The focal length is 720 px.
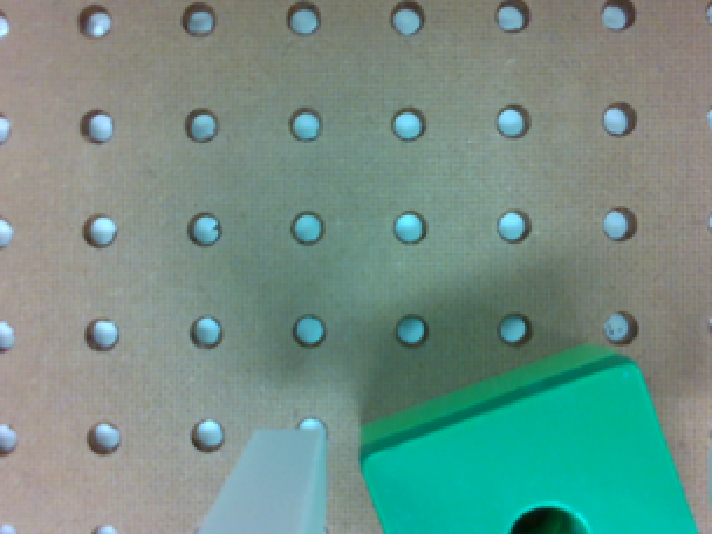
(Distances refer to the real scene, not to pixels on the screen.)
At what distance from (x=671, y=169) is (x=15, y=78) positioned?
16.0 centimetres

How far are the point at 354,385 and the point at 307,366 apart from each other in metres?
0.01

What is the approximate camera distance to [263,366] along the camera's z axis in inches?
6.94

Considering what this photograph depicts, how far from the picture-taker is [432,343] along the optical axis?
17.6 cm

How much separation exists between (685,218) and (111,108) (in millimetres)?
141

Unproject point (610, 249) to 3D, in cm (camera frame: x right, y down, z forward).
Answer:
(6.2, -0.4, 17.5)

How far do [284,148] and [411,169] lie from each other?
3.1 centimetres

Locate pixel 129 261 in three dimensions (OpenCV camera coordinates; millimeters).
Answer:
(-55, -1, 176)

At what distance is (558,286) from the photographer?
17.5cm

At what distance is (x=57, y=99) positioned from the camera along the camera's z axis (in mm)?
176

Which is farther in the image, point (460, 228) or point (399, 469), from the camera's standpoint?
point (460, 228)

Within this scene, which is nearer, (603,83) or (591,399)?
(591,399)

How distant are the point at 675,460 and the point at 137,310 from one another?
0.14 meters

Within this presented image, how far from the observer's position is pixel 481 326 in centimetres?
17.5

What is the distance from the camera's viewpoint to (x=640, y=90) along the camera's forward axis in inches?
6.85

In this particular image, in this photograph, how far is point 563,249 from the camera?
0.574ft

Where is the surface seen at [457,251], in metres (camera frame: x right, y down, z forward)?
(0.025, -0.004, 0.175)

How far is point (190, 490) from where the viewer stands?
0.581 feet

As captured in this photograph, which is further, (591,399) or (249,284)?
(249,284)

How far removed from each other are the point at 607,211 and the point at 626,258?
1.2cm

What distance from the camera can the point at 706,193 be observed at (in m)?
0.17
